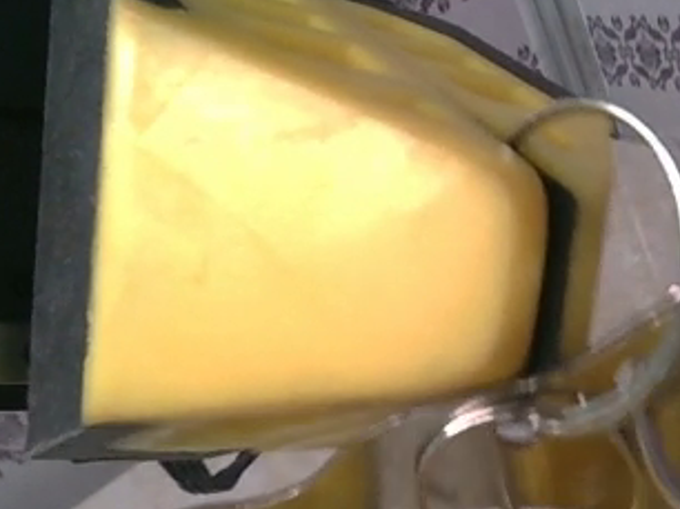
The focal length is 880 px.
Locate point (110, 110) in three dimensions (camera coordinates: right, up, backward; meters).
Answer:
(-0.017, 0.011, -0.071)

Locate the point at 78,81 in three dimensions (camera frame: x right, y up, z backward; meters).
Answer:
(-0.023, 0.015, -0.084)

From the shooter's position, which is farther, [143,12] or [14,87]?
[14,87]

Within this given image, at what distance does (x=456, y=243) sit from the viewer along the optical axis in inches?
2.36

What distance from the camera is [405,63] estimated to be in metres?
0.084

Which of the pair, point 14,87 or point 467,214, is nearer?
point 467,214

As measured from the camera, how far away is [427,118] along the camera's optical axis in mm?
64

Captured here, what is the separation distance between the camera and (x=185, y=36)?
0.069 meters

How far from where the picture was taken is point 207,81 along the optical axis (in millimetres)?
68

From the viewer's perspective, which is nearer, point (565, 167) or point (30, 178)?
point (565, 167)

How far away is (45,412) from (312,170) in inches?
1.76

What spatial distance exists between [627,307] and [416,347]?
1.839 ft

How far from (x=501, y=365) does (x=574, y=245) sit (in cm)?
1.0

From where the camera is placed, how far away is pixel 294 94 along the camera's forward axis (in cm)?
6.5

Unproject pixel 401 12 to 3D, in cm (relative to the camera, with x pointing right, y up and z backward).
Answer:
(0.8, 3.1, -11.7)

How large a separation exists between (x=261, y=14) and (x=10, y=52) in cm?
4.6

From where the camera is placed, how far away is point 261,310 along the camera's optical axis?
66 millimetres

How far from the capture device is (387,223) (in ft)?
0.204

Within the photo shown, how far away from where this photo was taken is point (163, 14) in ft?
0.235

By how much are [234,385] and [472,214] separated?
2.3 centimetres
